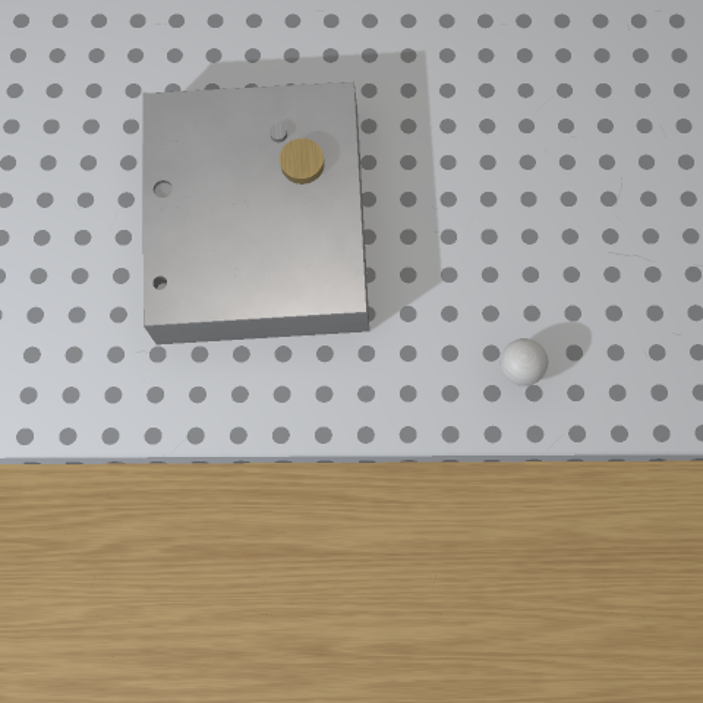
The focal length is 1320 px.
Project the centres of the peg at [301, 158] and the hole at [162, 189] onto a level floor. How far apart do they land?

Approx. 4.7 in.

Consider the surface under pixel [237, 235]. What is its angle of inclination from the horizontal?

Approx. 0 deg.

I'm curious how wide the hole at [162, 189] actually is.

Approx. 0.6 in.

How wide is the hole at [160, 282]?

Approx. 0.5 in.

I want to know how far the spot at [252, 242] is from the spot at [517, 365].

Approx. 9.5 in.

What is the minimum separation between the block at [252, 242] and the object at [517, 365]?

Approx. 4.5 in.

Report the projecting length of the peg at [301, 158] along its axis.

Approx. 0.4 in.

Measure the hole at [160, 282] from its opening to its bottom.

Approx. 0.7 in.

